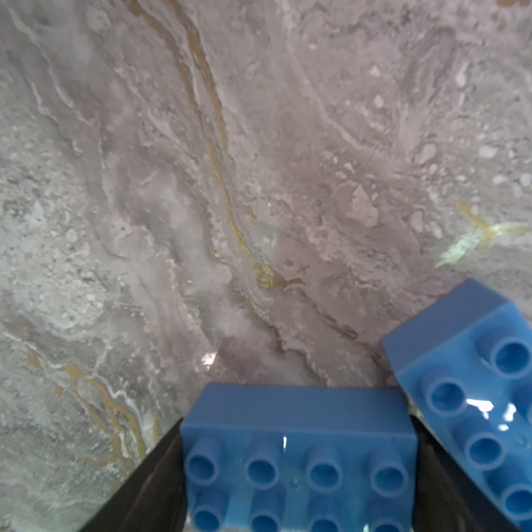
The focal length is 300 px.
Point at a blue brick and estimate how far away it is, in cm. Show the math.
Location: (297, 442)
Edges: (183, 457), (416, 457)
Size in the image = 416 - 183 = 233 px
Actual size ~ 6.2 cm
Distance = focal length * actual size / size in the image = 300 * 6.2 / 233 = 8.0 cm
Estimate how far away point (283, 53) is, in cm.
7.9
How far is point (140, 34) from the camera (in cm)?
8.1
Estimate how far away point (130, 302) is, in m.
0.097
